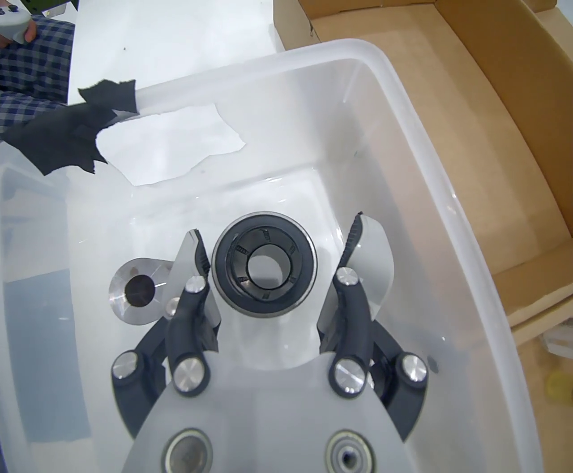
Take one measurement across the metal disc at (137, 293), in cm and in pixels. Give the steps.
Real size ≈ 3.7 cm
Edges: (133, 324), (143, 258)
Apparent size = √((143 − 133)² + (324 − 258)²) = 67 px
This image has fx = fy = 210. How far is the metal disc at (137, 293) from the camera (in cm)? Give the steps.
Distance = focal length × real size / apparent size = 210 × 3.7 / 67 = 11.6 cm
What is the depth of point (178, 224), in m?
0.18
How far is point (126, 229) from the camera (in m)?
0.18
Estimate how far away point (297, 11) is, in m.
0.15
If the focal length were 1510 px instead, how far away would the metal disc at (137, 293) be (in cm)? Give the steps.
Distance = focal length × real size / apparent size = 1510 × 3.7 / 67 = 83.4 cm
